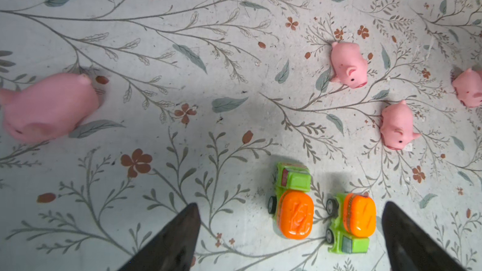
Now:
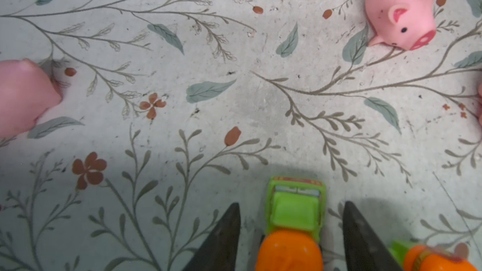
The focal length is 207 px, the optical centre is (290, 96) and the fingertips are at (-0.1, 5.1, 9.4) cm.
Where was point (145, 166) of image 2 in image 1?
[185, 158]
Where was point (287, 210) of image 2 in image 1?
[297, 180]
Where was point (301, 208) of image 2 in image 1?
[304, 179]
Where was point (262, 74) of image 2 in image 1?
[265, 94]
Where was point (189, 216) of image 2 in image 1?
[221, 189]
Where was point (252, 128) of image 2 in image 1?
[260, 131]
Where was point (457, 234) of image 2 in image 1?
[364, 187]
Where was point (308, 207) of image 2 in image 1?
[304, 178]
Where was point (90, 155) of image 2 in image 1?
[136, 151]
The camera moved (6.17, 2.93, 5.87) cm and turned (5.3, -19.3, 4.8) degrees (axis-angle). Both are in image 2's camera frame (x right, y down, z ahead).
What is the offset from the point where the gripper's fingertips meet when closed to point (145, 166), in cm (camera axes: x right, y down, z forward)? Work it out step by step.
Match in image 1: (185, 158)
Lens distortion: small
With the camera's turn undone = (185, 158) rotated by (-5.3, 19.3, -4.8) degrees = (266, 178)
Shift in x = 266 - 145 = 121 px
Pixels from centre = 266 - 290 = -24 px
Depth = (focal length · move right - pixels from centre · move ahead) / shift = (207 · 6.17 - (-24) · 5.87) / 121 = (1277.19 - (-140.88)) / 121 = 1418.07 / 121 = 11.7 cm
Right of the camera ≈ -8.2 cm
Down from the camera ≈ 3.7 cm
From the fingertips = (right, down, depth) - fingertips = (-8.2, 3.7, 11.7) - (-0.1, 5.1, 9.4) = (-8.1, -1.4, 2.3) cm
If I closed now, would that point be between the fingertips? no
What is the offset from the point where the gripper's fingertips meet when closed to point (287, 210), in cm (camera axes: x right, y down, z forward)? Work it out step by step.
Match in image 1: (297, 180)
Lens distortion: small
With the camera's turn undone = (297, 180) rotated by (-5.3, 19.3, -4.8) degrees = (382, 207)
Shift in x = 382 - 287 = 95 px
Pixels from centre = 382 - 290 = 92 px
Depth = (focal length · move right - pixels from centre · move ahead) / shift = (207 · 6.17 - 92 · 5.87) / 95 = (1277.19 - 540.04) / 95 = 737.15 / 95 = 7.8 cm
Right of the camera ≈ -0.1 cm
Down from the camera ≈ 4.0 cm
From the fingertips = (right, down, depth) - fingertips = (-0.1, 4.0, 7.8) - (-0.1, 5.1, 9.4) = (0.0, -1.1, -1.6) cm
If I closed now, would that point be between the fingertips? maybe
